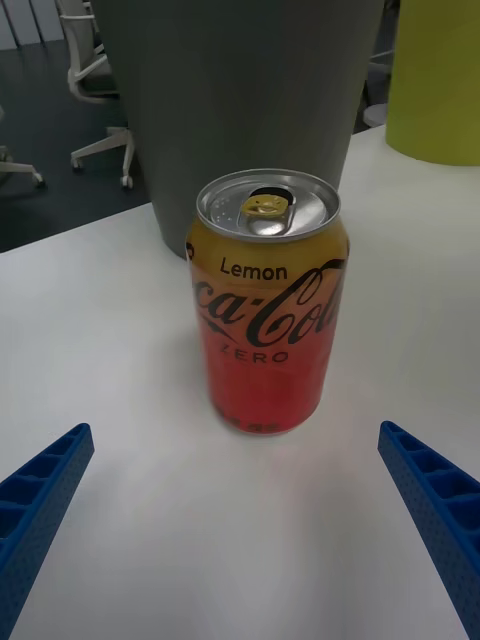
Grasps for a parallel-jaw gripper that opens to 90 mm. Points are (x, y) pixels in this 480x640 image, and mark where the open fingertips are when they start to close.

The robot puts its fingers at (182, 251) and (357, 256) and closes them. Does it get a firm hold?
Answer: Yes

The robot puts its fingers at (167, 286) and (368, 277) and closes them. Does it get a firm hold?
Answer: Yes

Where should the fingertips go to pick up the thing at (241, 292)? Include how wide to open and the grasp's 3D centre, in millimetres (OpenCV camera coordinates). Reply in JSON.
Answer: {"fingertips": [[170, 268], [367, 268]], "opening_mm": 83, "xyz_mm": [12, -23, 165]}

